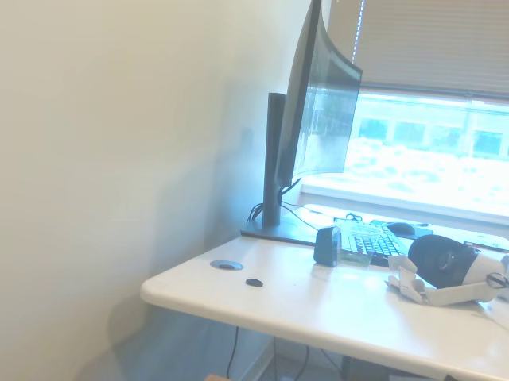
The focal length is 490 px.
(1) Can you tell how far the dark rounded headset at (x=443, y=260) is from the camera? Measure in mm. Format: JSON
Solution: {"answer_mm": 998}
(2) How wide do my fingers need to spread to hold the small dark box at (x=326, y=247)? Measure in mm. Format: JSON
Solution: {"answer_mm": 49}
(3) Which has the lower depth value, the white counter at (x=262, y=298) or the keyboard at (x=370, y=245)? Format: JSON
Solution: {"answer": "white counter"}
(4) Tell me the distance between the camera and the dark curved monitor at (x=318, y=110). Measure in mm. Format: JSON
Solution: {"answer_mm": 1224}
